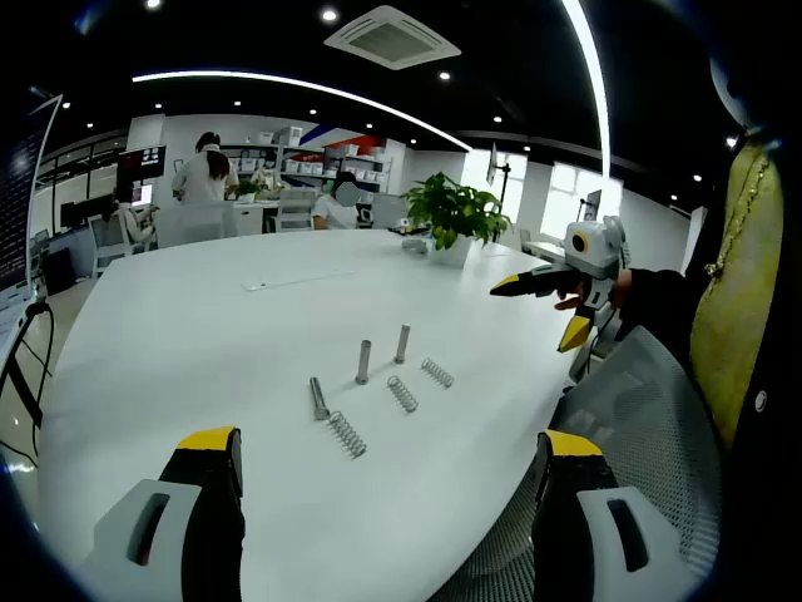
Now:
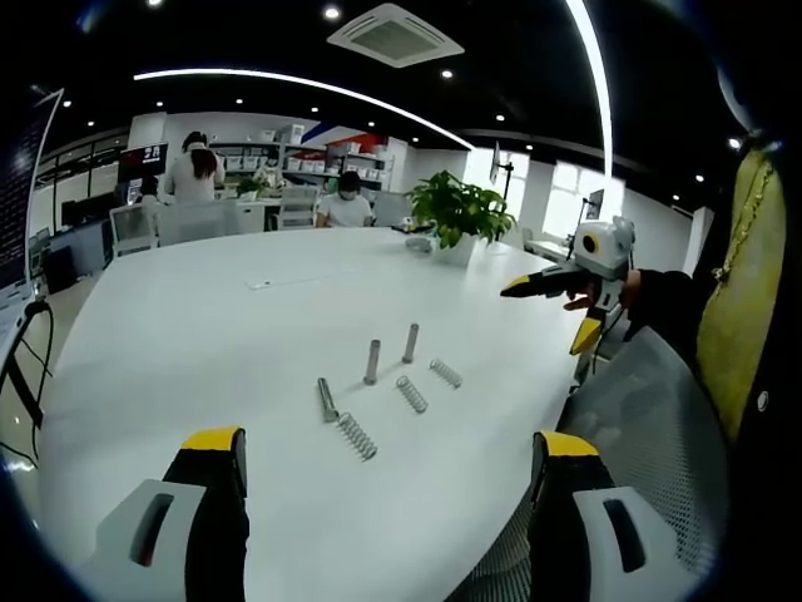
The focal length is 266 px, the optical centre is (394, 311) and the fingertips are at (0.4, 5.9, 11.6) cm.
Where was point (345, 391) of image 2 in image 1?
[336, 390]
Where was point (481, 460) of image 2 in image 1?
[471, 459]
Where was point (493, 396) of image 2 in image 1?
[484, 396]
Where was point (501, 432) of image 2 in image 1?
[493, 432]
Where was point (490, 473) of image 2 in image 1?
[480, 472]
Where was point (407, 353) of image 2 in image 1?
[399, 353]
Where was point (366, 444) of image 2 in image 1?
[355, 442]
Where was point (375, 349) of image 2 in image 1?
[366, 349]
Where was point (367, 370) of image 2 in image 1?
[359, 370]
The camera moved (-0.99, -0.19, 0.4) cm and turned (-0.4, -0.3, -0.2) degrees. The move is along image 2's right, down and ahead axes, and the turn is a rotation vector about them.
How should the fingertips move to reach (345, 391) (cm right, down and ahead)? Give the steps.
In image 1: (336, 390)
Lens distortion: small
With the camera's turn undone = (336, 390) rotated by (0.4, 0.3, 0.2) degrees = (337, 388)
Parallax in x = 337 - 345 = -8 px, too small to triangulate
Depth by eye ~ 30.0 cm
Right of the camera ~ -5.8 cm
Down from the camera ~ 9.4 cm
Offset = (right, down, depth) - fingertips = (-5.8, 9.4, 30.0) - (0.4, 5.9, 11.6) = (-6.2, 3.5, 18.4) cm
If I closed now, would that point be between the fingertips? no
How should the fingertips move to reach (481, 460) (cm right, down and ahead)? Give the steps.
In image 1: (471, 459)
Lens distortion: too large to triangulate
Depth by eye ~ 23.1 cm
Right of the camera ~ 8.9 cm
Down from the camera ~ 15.3 cm
Offset = (right, down, depth) - fingertips = (8.9, 15.3, 23.1) - (0.4, 5.9, 11.6) = (8.5, 9.4, 11.5) cm
If I closed now, would that point be between the fingertips? no
